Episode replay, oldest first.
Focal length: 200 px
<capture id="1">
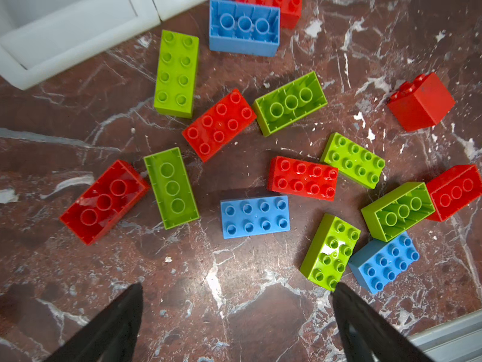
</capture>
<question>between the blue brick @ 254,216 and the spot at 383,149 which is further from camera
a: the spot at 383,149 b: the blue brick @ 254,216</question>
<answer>a</answer>
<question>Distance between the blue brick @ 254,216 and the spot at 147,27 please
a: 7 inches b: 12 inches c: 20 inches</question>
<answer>a</answer>
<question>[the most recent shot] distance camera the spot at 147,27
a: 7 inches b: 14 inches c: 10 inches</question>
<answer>a</answer>
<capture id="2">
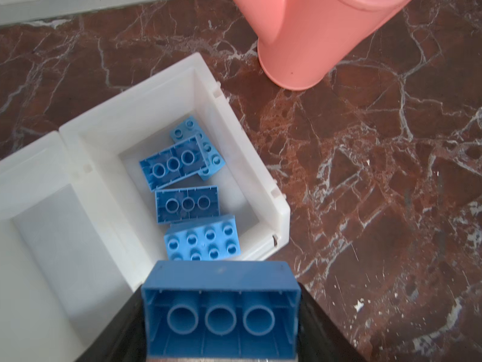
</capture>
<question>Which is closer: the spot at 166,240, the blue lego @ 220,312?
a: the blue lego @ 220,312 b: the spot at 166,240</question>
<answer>a</answer>
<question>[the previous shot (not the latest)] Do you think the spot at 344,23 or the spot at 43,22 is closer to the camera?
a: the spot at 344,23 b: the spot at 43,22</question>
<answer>b</answer>
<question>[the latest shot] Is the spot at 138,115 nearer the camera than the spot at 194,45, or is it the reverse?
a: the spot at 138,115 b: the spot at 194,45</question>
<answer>a</answer>
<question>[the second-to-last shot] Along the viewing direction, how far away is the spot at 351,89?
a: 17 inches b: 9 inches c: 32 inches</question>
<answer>b</answer>
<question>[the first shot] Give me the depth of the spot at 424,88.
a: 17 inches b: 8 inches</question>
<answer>b</answer>
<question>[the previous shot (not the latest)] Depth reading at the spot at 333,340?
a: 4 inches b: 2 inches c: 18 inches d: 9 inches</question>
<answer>d</answer>
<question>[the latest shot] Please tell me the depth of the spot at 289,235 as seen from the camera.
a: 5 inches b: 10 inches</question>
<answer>b</answer>
